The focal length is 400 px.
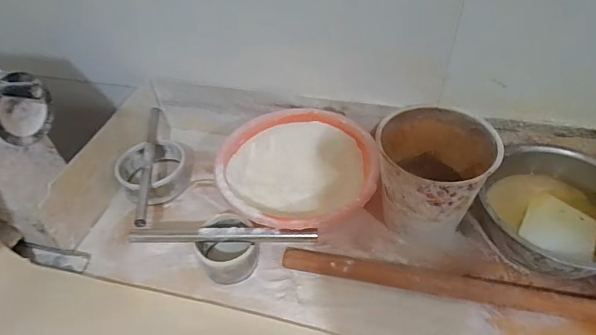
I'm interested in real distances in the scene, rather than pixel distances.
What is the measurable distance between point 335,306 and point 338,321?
22 mm

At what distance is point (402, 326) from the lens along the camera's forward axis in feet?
1.868

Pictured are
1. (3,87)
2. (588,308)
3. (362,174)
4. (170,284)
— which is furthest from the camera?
(362,174)

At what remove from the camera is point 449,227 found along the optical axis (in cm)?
66.8

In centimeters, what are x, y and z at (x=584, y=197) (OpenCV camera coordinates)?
(45.3, 4.7, 63.6)

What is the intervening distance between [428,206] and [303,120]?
0.999ft

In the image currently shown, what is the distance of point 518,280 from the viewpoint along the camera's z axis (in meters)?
0.620

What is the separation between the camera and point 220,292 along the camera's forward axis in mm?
640

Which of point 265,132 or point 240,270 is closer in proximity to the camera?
point 240,270

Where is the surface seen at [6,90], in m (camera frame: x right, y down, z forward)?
(-0.346, -0.092, 0.478)

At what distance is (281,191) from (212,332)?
0.270m

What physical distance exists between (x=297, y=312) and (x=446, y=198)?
0.912 ft

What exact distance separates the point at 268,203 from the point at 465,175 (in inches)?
13.21

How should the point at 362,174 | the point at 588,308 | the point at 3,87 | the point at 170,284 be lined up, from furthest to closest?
the point at 362,174
the point at 170,284
the point at 588,308
the point at 3,87

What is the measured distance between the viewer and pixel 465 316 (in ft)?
1.881

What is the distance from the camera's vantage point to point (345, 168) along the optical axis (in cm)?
74.8

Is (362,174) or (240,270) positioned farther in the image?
(362,174)

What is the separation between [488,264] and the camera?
0.641 metres

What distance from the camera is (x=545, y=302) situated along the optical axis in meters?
0.570

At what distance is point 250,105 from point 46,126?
1.194 ft

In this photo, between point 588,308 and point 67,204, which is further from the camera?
point 67,204

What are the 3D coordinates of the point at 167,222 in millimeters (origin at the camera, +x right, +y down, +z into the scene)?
(-239, 101, 739)

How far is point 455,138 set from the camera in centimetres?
65.8
